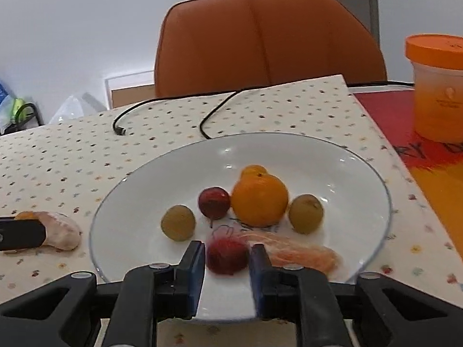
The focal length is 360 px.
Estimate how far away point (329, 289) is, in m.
0.08
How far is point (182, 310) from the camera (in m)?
0.09
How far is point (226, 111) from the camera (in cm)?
51.0
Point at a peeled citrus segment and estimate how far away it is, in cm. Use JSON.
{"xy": [307, 255], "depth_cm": 20.7}
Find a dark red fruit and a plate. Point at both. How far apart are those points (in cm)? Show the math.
Dark red fruit: pixel (213, 202), depth ≈ 27.4 cm
Plate: pixel (368, 183), depth ≈ 24.6 cm
Offset in the image plane ≈ 11.2 cm
Depth offset = 27.4 - 24.6 = 2.8 cm
Distance = √(offset in the image plane² + depth offset²) = √(11.2² + 2.8²) = 11.5 cm
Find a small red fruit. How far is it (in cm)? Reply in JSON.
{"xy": [228, 256], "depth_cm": 13.1}
